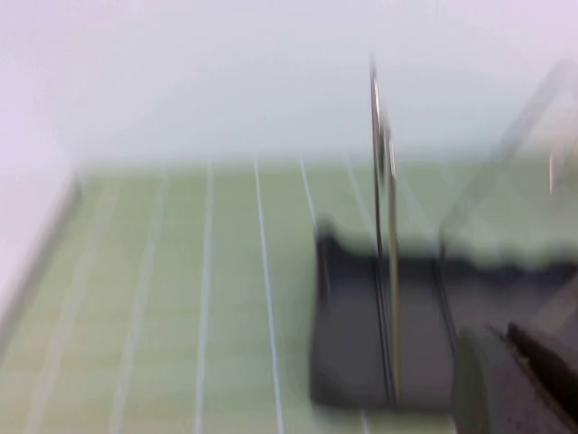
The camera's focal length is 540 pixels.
<question>Roughly how far is the rack at 352,325 from the spot at 531,46 in the actual scene? Use a full sentence.</question>
<answer>distance from the rack at 352,325 to the spot at 531,46 is roughly 14.2 inches</answer>
<question>Give the depth of the rack at 352,325 relative to the camera. Tell me briefly.</question>
<answer>The camera depth at the rack at 352,325 is 16.3 inches.</answer>
<question>which is nearer, the spot at 542,262 or the spot at 229,344
Use a full sentence.</question>
<answer>Measured from the camera, the closer of the spot at 542,262 and the spot at 229,344 is the spot at 229,344.</answer>
